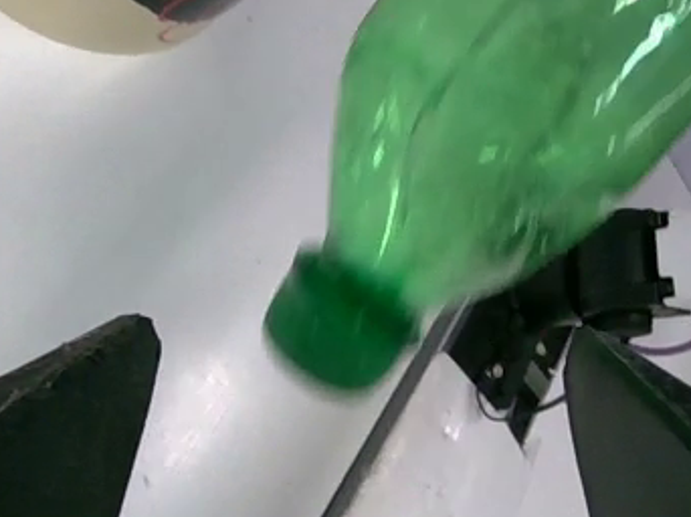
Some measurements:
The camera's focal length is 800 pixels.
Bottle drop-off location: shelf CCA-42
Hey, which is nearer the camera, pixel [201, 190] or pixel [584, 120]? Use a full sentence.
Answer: Of pixel [584, 120] and pixel [201, 190], the one nearer the lens is pixel [584, 120].
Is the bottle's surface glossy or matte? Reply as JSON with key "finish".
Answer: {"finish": "glossy"}
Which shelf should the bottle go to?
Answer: Shelf CCA-42
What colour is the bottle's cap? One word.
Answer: Green
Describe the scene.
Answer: A green bottle with a darker green cap points down and to the left, above a pale, shiny surface. Two dark gripper fingers show at the lower left and right, and a black device with cables is at the right. Part of a cream-coloured rounded object is visible at the top left.
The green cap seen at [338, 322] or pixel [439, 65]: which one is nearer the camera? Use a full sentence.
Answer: For the green cap seen at [338, 322] versus pixel [439, 65], closer to the camera is pixel [439, 65].
